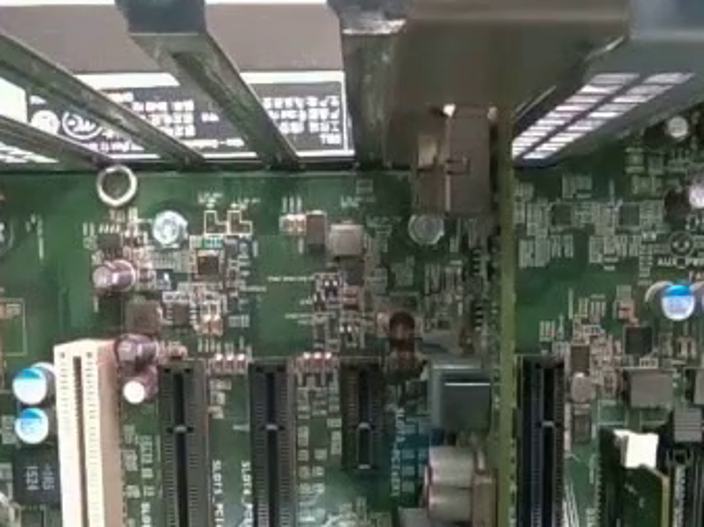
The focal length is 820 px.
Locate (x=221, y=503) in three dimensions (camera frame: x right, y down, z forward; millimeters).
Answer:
(-30, 56, 188)

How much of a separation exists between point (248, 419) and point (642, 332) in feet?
0.306

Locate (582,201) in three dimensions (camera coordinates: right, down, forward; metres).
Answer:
(0.053, -0.014, 0.188)

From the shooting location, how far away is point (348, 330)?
0.188 metres

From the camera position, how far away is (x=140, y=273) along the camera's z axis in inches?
7.44

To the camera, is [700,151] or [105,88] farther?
[700,151]

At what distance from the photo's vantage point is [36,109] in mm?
124

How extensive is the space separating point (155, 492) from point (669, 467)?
11.7 centimetres

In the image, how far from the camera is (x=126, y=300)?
0.621ft

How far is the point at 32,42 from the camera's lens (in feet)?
0.291

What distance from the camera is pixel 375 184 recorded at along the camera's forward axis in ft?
0.618

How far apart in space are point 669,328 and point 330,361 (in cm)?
7.9

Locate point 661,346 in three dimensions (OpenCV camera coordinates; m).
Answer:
(0.072, 0.019, 0.187)

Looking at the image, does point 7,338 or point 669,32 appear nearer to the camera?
point 669,32

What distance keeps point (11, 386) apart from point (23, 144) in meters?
0.064

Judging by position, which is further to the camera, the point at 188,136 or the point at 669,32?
the point at 188,136

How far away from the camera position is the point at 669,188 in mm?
187

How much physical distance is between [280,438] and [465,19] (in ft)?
0.413

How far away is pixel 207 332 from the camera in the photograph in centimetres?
18.9

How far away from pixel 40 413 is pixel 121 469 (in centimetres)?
2.2

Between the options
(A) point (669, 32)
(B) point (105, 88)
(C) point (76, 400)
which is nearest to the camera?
(A) point (669, 32)

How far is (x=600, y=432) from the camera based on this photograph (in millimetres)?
187

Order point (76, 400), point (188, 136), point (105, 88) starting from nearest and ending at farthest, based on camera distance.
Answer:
point (105, 88)
point (188, 136)
point (76, 400)
